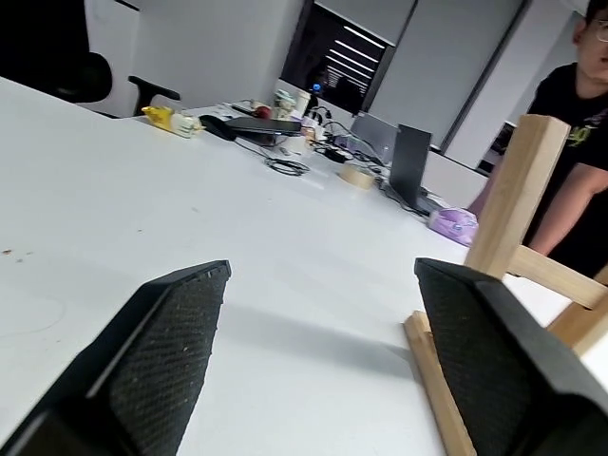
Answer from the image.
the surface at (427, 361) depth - 26 centimeters
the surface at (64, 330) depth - 17 centimeters
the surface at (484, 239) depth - 19 centimeters
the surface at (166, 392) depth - 6 centimeters
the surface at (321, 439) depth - 18 centimeters
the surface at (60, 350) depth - 16 centimeters
